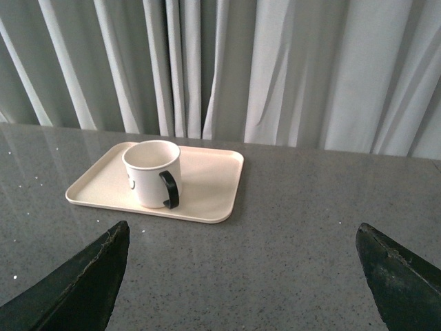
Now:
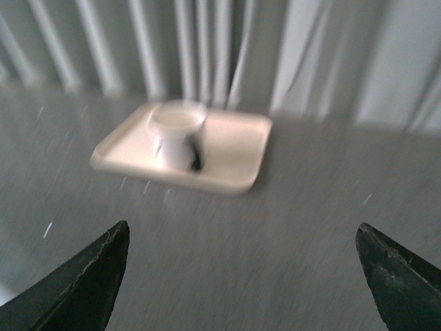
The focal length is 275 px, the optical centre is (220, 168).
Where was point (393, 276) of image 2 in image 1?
on the gripper
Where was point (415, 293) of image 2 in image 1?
on the gripper
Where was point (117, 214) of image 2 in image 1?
hidden
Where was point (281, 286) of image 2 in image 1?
out of view
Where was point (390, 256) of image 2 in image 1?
on the gripper
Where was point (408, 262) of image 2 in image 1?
on the gripper
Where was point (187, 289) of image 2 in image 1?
out of view
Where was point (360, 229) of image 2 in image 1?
on the gripper
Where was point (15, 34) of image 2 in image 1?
out of view
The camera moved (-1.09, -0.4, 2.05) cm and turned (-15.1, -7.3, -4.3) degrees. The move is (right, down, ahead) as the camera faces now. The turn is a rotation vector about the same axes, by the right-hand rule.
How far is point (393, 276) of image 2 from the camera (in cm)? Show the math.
Match in image 1: it moves with the camera, so can't triangulate
Estimated depth: about 8.0 cm
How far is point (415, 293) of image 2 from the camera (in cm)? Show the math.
Match in image 1: it moves with the camera, so can't triangulate
Estimated depth: about 7.2 cm
